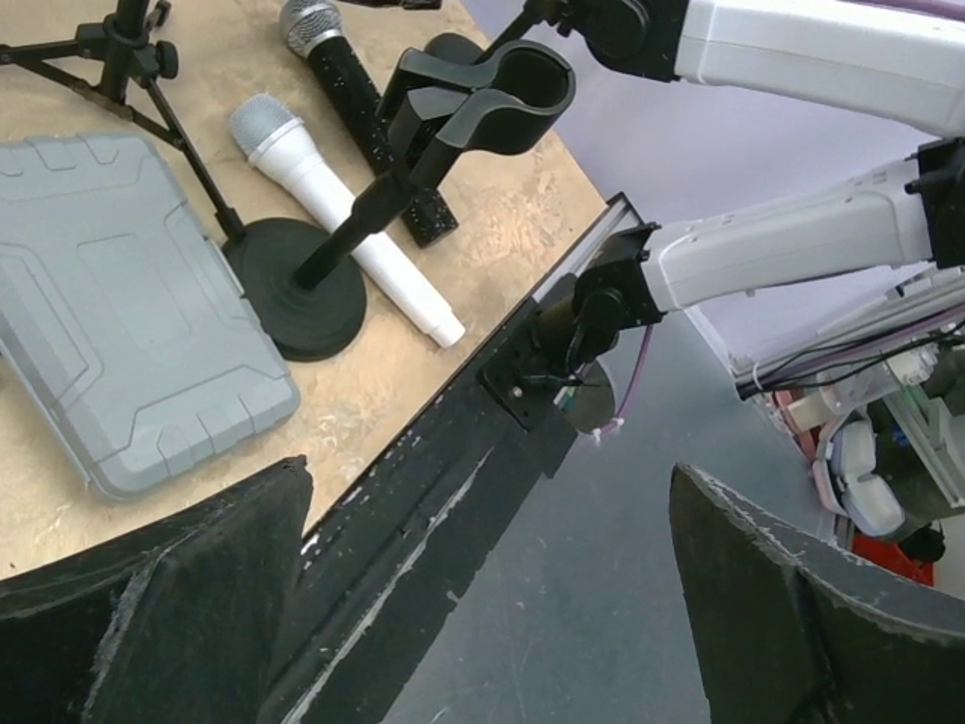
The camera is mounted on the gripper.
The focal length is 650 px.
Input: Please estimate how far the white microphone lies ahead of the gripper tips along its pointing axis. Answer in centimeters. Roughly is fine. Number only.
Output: 34
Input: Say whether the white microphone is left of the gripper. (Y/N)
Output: Y
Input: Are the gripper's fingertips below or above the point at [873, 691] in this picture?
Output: above
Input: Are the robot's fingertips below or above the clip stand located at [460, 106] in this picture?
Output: below
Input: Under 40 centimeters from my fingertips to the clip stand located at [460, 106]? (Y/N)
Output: Y
